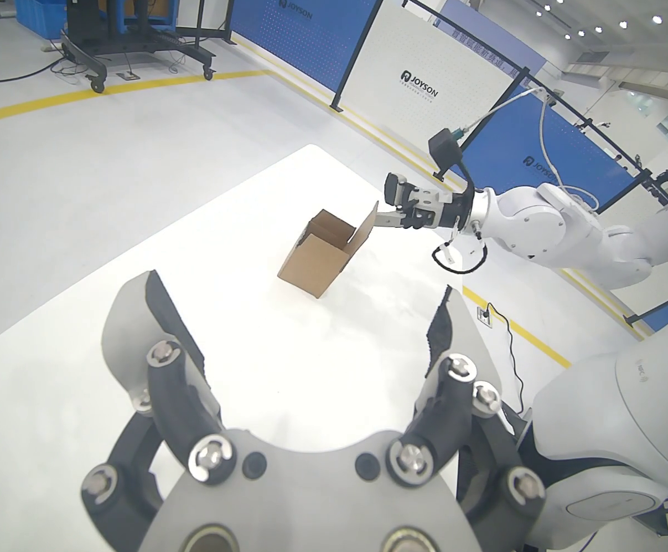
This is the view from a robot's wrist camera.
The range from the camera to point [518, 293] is 223 cm.
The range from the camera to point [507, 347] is 173 cm.
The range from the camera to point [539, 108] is 239 cm.
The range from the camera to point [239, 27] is 284 cm.
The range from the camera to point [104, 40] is 148 cm.
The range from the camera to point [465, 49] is 231 cm.
